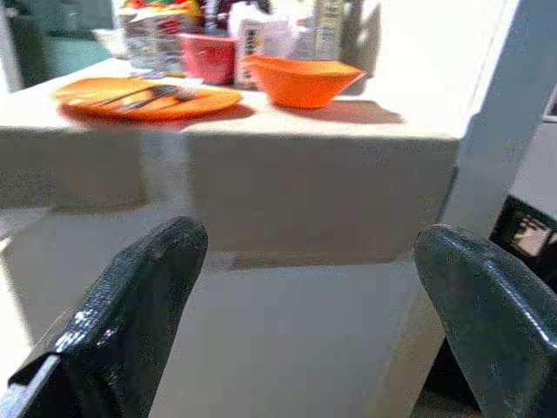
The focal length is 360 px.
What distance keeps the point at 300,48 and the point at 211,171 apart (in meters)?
0.420

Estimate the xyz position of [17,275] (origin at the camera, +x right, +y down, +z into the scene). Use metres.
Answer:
(-0.316, 0.079, 0.417)

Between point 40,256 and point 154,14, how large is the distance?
511 mm

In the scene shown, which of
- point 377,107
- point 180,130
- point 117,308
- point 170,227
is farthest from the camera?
point 377,107

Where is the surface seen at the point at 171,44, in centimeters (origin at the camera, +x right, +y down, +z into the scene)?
(-22.1, -32.7, 69.4)

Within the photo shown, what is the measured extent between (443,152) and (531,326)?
403 mm

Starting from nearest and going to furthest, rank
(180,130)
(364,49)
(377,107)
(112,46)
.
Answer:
(180,130), (377,107), (364,49), (112,46)

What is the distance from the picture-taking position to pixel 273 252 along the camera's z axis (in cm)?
45.3

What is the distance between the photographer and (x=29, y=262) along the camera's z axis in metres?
0.407

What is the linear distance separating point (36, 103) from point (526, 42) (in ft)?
1.789

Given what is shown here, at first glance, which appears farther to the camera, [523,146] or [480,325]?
[523,146]

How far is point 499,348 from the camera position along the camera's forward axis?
6.8 centimetres

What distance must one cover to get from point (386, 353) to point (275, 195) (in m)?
0.399

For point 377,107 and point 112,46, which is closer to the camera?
point 377,107

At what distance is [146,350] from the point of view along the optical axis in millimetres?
68

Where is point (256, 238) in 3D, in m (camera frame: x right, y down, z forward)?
(-0.032, 0.035, 0.433)

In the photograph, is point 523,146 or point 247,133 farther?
point 523,146

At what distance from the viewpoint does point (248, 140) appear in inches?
14.56

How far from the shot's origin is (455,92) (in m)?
0.451

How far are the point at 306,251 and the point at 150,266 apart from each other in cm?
39.9

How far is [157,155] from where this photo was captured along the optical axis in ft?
1.174

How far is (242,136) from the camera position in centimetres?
36.6

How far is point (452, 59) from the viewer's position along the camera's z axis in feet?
1.497
